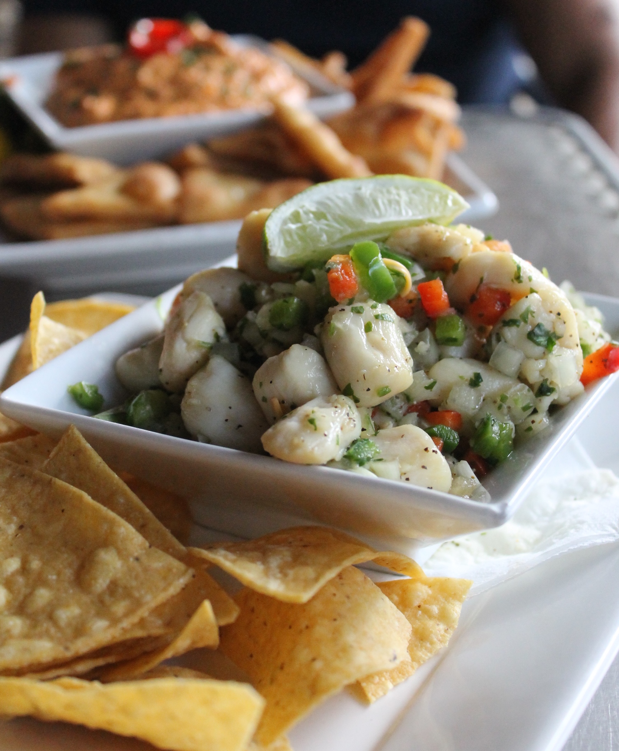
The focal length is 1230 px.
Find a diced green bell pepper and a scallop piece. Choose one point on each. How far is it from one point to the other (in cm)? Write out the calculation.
Diced green bell pepper: at (373, 271), depth ≈ 35.0 cm
Scallop piece: at (366, 352), depth ≈ 33.6 cm
Offset in the image plane ≈ 2.3 cm
Depth offset = 35.0 - 33.6 = 1.4 cm
Distance = √(offset in the image plane² + depth offset²) = √(2.3² + 1.4²) = 2.7 cm
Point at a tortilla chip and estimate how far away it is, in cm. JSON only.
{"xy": [299, 560], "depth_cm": 33.0}
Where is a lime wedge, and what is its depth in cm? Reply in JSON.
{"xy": [352, 216], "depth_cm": 37.5}
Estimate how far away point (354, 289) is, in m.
0.350
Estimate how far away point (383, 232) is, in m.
0.377
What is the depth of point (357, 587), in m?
0.333
